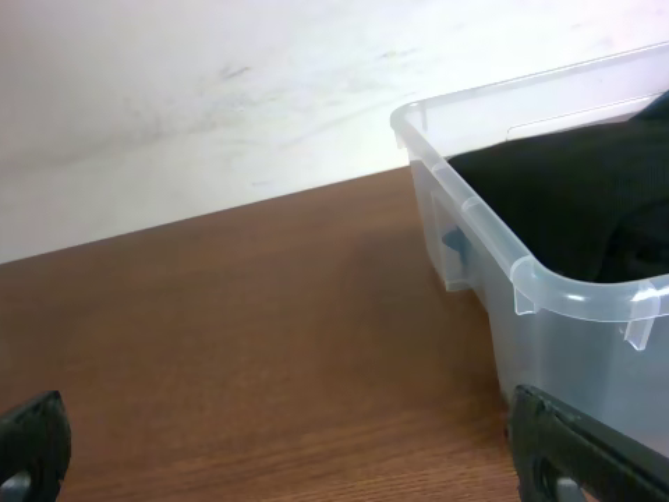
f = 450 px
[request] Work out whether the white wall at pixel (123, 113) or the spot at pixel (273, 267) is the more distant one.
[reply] Of the white wall at pixel (123, 113) and the spot at pixel (273, 267), the more remote from the camera is the white wall at pixel (123, 113).
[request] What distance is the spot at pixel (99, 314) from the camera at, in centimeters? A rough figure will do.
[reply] The distance from the camera to the spot at pixel (99, 314) is 46 cm.
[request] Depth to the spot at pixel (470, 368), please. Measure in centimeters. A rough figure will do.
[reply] The spot at pixel (470, 368) is at a depth of 32 cm.
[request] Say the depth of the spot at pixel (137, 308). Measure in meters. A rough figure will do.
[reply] The estimated depth of the spot at pixel (137, 308) from the camera is 0.46 m.
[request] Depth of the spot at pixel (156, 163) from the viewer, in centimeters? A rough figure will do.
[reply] The distance from the camera to the spot at pixel (156, 163) is 59 cm.
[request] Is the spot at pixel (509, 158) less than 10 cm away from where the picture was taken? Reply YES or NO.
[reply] NO
